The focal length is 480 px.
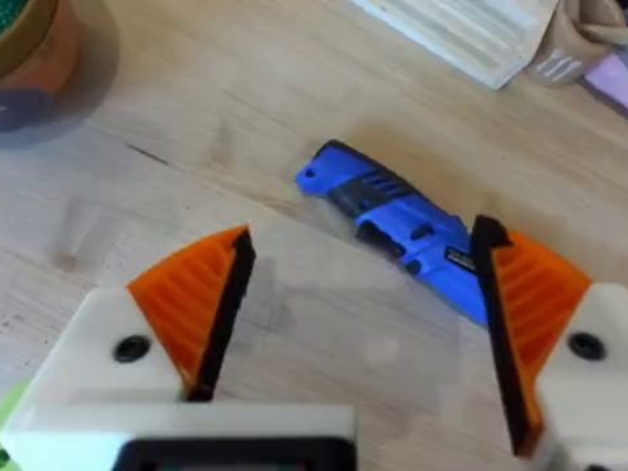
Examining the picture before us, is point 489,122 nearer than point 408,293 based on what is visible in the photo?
No

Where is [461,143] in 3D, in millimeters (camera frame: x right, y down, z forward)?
(131, -82, 417)

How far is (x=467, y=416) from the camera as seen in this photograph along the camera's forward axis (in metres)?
0.353

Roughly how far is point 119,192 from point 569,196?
380 mm

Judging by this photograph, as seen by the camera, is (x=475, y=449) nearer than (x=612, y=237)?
Yes

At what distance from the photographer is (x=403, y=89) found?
420 millimetres

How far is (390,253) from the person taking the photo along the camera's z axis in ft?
1.232

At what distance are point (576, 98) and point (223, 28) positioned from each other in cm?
34.0

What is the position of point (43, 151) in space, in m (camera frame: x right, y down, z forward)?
(-0.189, -0.059, 0.348)

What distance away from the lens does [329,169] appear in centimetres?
34.5

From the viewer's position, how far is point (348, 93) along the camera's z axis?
409 mm

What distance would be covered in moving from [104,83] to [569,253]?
407 mm

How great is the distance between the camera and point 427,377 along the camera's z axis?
1.167 feet

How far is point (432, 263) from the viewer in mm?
336

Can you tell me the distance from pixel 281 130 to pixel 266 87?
0.040 meters

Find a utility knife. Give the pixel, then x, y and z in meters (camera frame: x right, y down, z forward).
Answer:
[401, 236], at (0.062, 0.000, 0.338)

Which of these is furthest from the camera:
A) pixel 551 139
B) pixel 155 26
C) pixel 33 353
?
pixel 551 139

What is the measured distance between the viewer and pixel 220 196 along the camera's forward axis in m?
0.362
